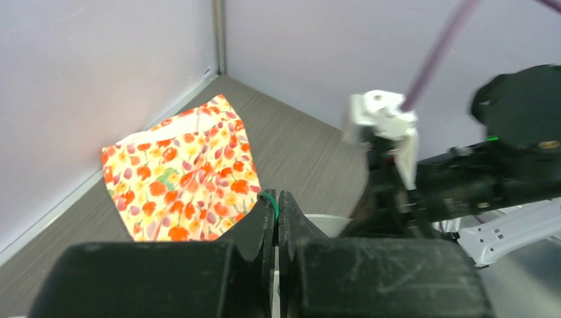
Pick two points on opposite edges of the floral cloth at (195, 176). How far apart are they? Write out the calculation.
Real size ≈ 32.4 cm
Edges: (118, 211), (250, 152)
Apparent size = √((250 − 118)² + (211 − 152)²) = 145 px
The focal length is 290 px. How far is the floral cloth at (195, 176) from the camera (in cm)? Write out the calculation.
Depth = focal length × real size / apparent size = 290 × 32.4 / 145 = 64.8 cm
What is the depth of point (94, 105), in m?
0.60
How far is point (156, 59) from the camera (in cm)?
69.8
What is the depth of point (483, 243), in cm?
47.5
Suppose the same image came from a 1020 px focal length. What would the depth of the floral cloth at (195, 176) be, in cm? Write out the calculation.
Depth = focal length × real size / apparent size = 1020 × 32.4 / 145 = 227.9 cm
